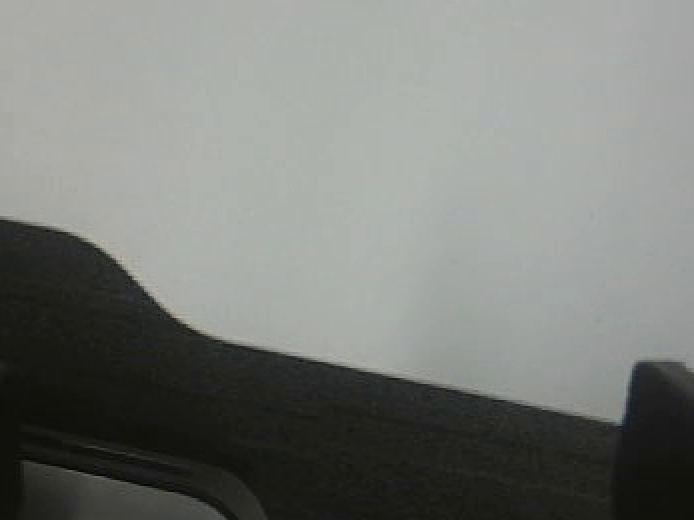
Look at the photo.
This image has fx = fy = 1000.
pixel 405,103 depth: 32 centimetres
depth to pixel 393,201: 32 centimetres
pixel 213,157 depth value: 32 centimetres
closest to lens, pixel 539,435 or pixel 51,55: pixel 51,55
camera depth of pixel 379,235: 32 centimetres
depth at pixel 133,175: 32 centimetres
